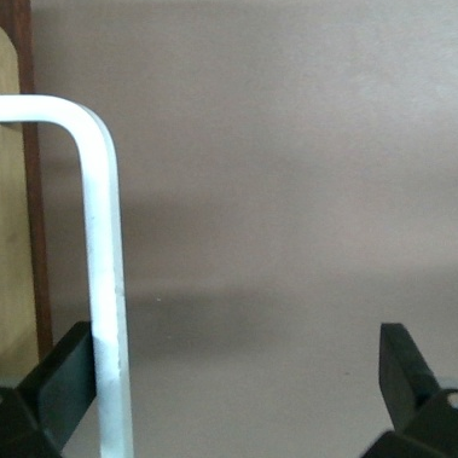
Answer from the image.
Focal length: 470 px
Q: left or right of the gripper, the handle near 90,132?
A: That's left.
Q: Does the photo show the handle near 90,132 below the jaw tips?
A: No.
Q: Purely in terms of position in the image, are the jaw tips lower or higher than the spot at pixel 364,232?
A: The jaw tips are lower in the image.
